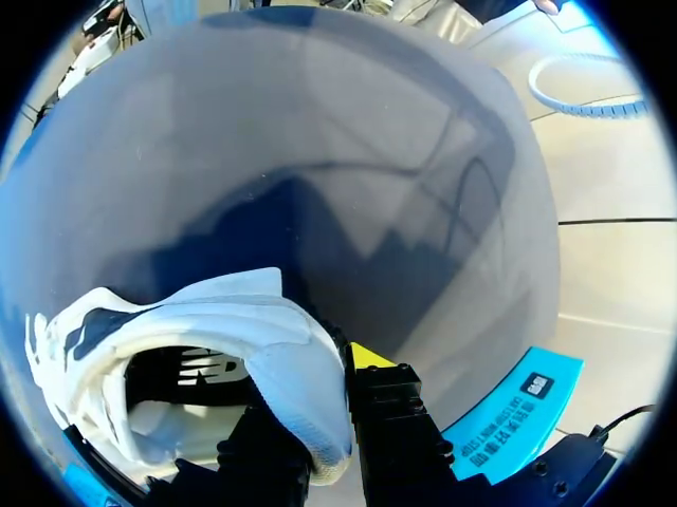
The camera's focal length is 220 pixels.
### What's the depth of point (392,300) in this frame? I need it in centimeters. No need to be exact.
19 centimeters

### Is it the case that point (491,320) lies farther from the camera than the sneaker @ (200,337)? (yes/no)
Yes

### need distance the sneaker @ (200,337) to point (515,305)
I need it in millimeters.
387 millimeters

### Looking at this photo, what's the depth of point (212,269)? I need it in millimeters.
143 millimeters

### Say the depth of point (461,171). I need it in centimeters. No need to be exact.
22 centimeters

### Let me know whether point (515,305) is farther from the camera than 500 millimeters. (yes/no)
No

